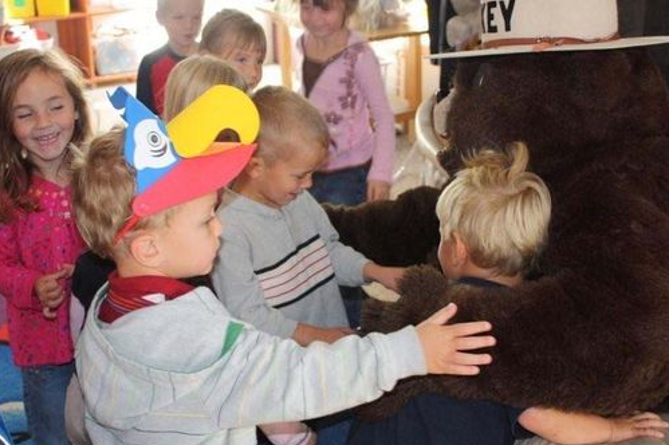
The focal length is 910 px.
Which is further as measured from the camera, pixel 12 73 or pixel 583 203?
pixel 12 73

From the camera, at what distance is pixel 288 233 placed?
1720mm

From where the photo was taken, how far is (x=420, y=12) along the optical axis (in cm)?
449

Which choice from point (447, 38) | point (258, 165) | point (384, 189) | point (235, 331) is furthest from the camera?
point (447, 38)

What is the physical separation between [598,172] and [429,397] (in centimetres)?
43

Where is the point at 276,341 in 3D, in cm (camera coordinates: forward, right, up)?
(120, -8, -16)

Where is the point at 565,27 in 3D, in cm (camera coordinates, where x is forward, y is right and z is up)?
(146, 37, 31)

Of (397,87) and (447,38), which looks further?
(397,87)

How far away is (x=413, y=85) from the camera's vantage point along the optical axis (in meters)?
4.83

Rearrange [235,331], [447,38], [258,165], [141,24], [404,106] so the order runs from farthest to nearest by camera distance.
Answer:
[141,24], [404,106], [447,38], [258,165], [235,331]

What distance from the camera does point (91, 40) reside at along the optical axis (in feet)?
18.8

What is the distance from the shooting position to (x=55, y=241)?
6.04 ft

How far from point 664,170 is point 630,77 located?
0.16 metres

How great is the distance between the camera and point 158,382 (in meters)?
1.17

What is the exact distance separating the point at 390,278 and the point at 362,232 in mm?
175

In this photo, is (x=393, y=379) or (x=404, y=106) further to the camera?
(x=404, y=106)

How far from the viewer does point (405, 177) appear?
424 cm

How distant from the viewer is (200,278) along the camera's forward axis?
155 centimetres

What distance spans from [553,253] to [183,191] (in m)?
0.58

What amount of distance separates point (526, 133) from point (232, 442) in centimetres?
65

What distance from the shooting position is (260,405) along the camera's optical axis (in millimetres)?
1163

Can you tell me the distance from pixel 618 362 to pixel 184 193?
0.66m

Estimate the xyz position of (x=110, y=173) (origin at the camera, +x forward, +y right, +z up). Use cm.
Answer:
(121, -30, 7)
